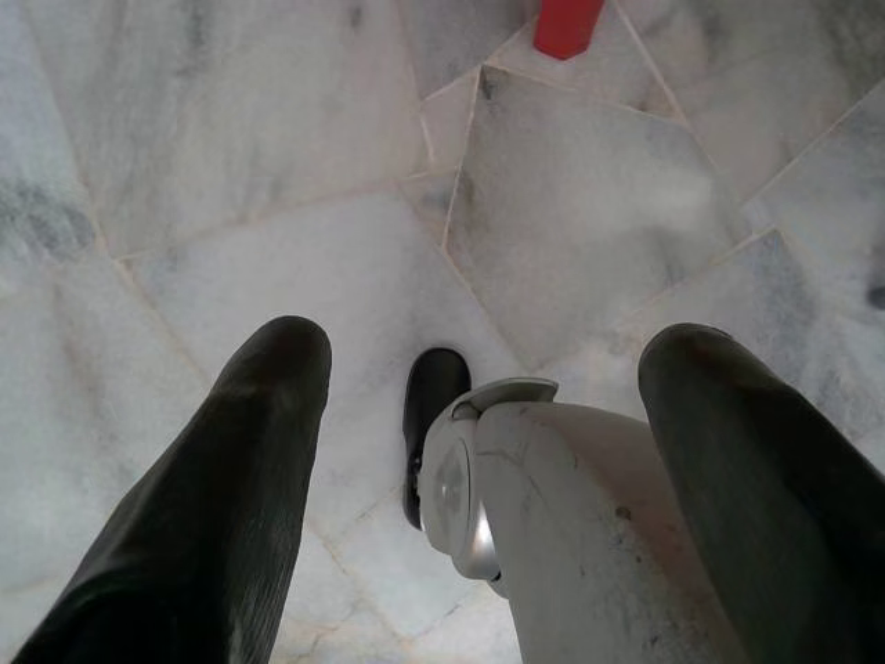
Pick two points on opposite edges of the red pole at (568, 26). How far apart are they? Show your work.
Actual size: about 5.5 cm
Endpoints: (540, 20), (591, 31)
Size in the image = sqrt((591 - 540)^2 + (31 - 20)^2) = 52 px
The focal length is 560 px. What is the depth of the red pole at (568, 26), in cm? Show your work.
Depth = focal length * actual size / size in the image = 560 * 5.5 / 52 = 59.2 cm
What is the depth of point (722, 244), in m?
0.65
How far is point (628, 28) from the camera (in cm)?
63.3
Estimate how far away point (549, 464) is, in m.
0.17
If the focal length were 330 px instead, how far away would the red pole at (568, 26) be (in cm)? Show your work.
Depth = focal length * actual size / size in the image = 330 * 5.5 / 52 = 34.9 cm
